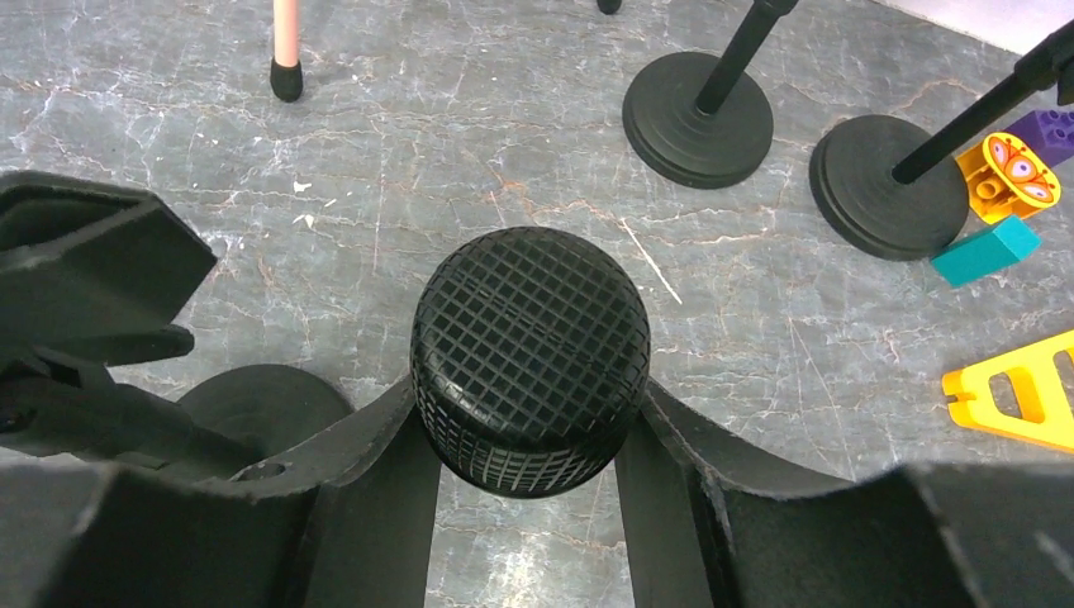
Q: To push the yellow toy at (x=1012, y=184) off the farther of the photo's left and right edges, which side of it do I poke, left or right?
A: Right
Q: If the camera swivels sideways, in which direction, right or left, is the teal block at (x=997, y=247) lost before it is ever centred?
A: Left
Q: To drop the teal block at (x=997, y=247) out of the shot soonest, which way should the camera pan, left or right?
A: Left
